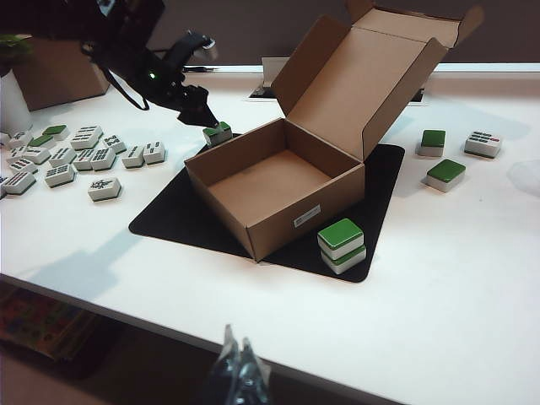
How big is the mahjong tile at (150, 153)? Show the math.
Real span ≈ 3.9 cm
Edges: (143, 153), (164, 153)
Span in the image = 164 - 143 = 21 px
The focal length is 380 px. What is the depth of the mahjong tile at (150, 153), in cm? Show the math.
Distance = focal length × real span / span in the image = 380 × 3.9 / 21 = 70.6 cm
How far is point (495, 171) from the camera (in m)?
0.55
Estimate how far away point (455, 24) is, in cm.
53.0
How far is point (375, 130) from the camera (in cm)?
48.7
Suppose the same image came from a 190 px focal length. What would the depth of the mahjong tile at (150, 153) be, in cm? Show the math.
Distance = focal length × real span / span in the image = 190 × 3.9 / 21 = 35.3 cm
